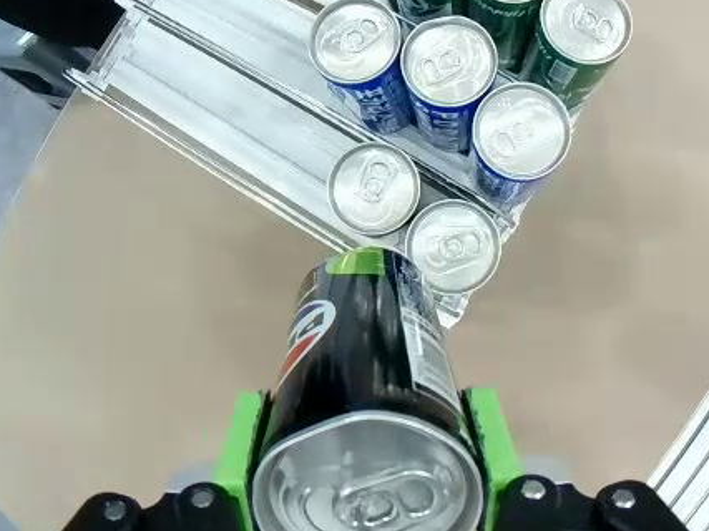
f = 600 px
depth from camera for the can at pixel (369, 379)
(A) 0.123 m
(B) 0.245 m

A

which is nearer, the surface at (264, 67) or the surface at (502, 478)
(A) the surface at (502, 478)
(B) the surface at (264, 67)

A

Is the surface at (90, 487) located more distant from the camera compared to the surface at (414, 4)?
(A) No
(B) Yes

B

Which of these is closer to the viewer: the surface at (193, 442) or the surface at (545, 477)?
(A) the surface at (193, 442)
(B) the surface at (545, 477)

B

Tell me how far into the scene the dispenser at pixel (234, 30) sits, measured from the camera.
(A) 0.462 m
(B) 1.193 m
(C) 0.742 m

A

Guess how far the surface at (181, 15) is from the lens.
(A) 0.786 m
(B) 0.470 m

B

